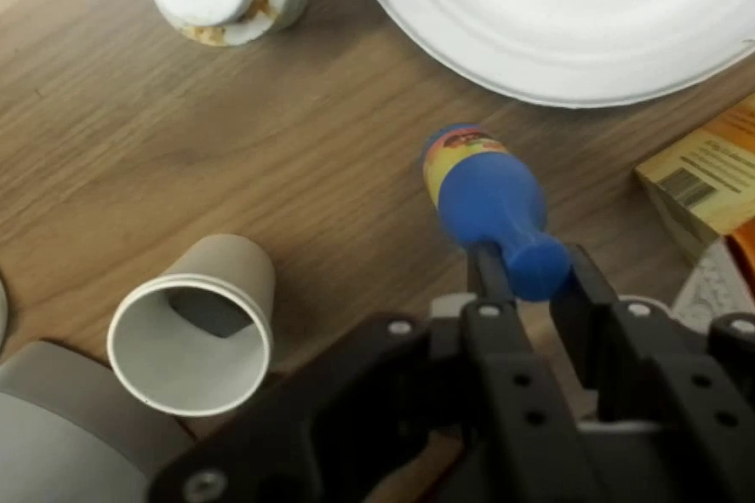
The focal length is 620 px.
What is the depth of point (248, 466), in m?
0.09
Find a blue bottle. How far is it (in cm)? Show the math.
Pixel: (491, 193)
Edges: (465, 247), (532, 173)
Size in the image = √((532 − 465)² + (247 − 173)²) = 100 px
True size ≈ 3.0 cm
Depth = focal length × true size ÷ size in the image = 620 × 3.0 ÷ 100 = 18.6 cm
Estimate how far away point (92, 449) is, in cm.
27.2
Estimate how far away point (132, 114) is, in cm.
27.4
